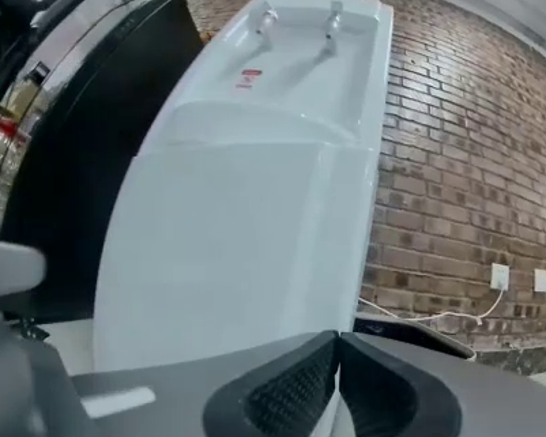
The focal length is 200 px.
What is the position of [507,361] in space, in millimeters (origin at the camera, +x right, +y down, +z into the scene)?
(735, 484, 292)

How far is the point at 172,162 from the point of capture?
23.8 cm

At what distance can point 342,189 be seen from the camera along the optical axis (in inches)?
7.32

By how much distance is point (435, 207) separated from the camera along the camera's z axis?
1.679ft

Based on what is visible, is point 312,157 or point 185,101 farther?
point 185,101

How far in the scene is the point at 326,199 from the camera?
18.8cm

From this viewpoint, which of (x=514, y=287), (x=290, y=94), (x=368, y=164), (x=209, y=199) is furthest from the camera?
(x=514, y=287)

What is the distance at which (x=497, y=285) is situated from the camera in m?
0.388

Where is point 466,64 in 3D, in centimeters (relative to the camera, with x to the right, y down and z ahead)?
(90.7, -85.1, 62.1)

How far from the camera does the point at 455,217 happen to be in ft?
1.597

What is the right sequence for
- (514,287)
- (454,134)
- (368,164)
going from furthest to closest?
(454,134) → (514,287) → (368,164)

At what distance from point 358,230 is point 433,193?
1.838ft

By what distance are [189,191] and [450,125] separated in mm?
881

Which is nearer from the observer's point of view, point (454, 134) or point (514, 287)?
point (514, 287)

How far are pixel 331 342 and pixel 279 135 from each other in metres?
0.199

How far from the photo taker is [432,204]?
0.516 metres

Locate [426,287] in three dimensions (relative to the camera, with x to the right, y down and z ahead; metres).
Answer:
(0.436, 0.203, 0.462)

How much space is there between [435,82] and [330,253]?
99.3cm

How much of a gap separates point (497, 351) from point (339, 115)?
846 mm

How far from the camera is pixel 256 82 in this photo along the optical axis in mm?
290

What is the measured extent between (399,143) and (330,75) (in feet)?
1.552

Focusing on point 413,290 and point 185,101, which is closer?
point 185,101

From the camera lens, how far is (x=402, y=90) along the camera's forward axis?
0.641 metres
